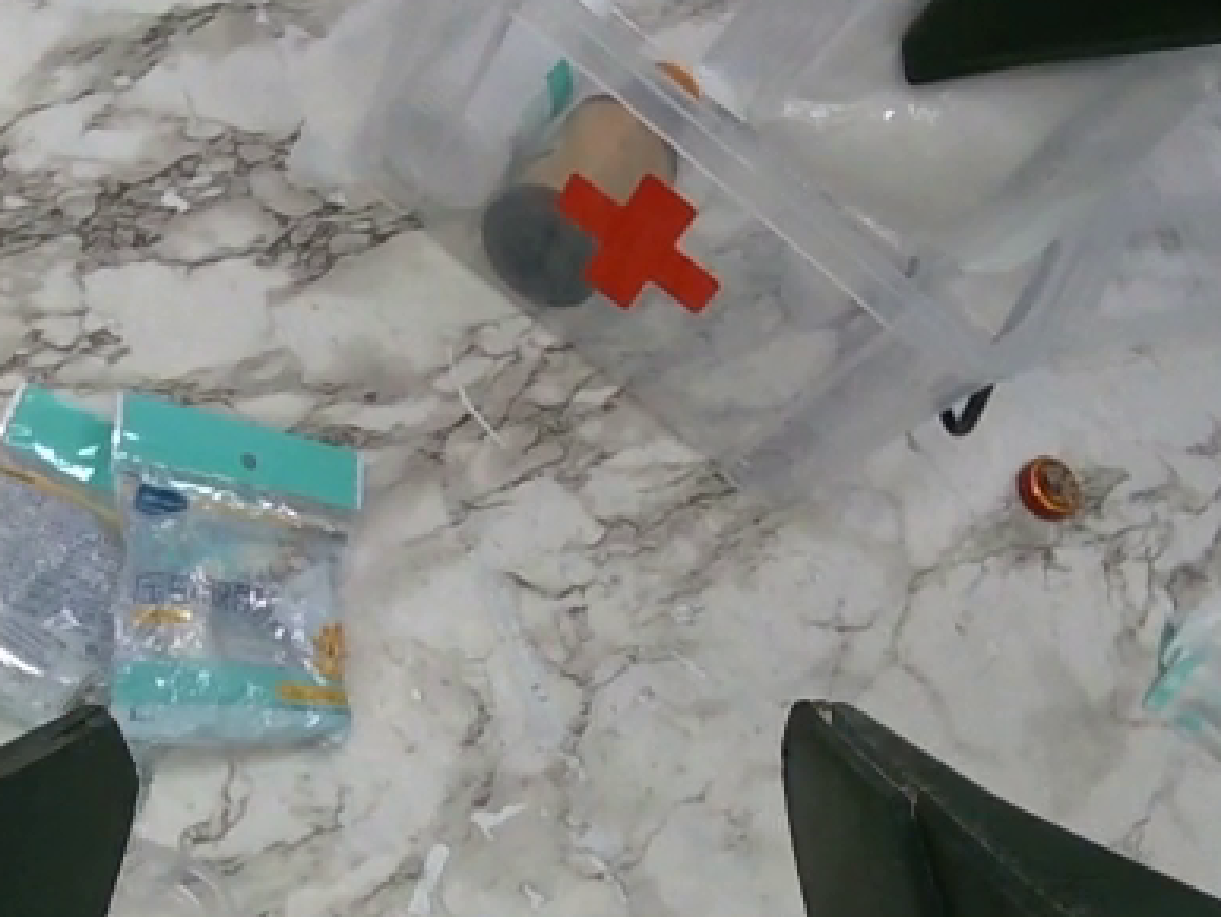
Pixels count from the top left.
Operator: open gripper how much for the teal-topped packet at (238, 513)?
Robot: About 6.2 cm
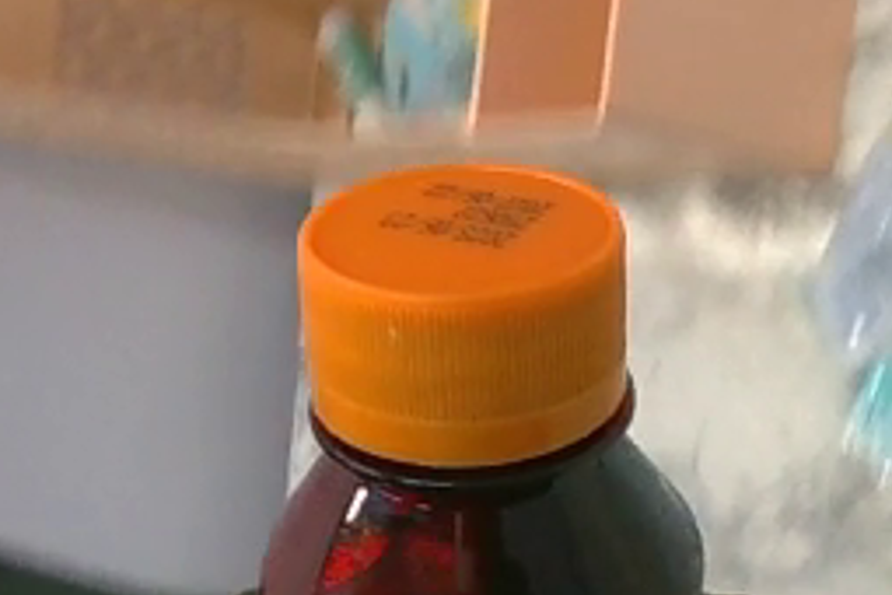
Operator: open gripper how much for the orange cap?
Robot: About 2.7 cm
